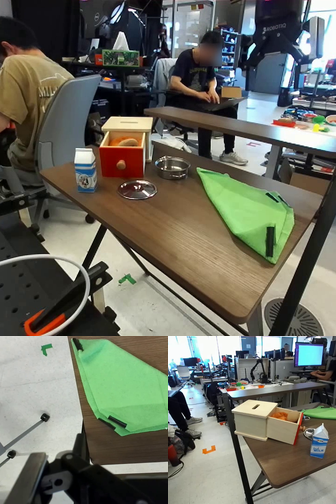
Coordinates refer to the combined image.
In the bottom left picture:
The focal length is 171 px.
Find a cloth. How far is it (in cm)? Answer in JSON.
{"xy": [131, 389], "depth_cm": 38.8}
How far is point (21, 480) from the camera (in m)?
0.089
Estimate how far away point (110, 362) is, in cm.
37.9
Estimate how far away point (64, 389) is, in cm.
113.7
